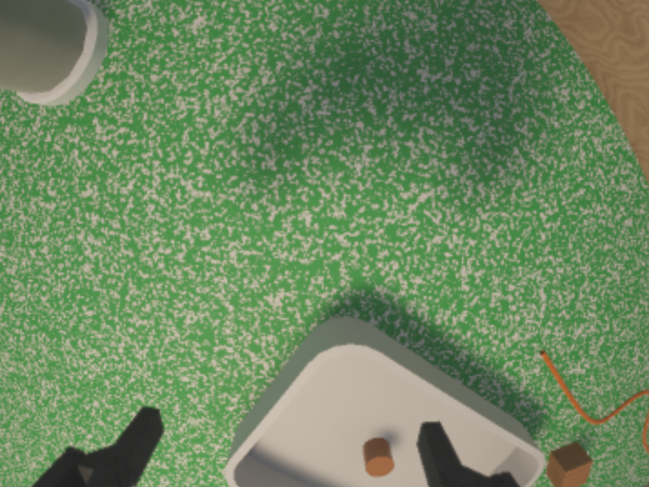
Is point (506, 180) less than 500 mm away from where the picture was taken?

yes

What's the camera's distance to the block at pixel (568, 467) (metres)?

Close to 0.274 m.

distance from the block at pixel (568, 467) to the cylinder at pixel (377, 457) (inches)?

They're about 8.1 in apart.

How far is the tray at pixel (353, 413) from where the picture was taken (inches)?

Depth: 11.1 in.

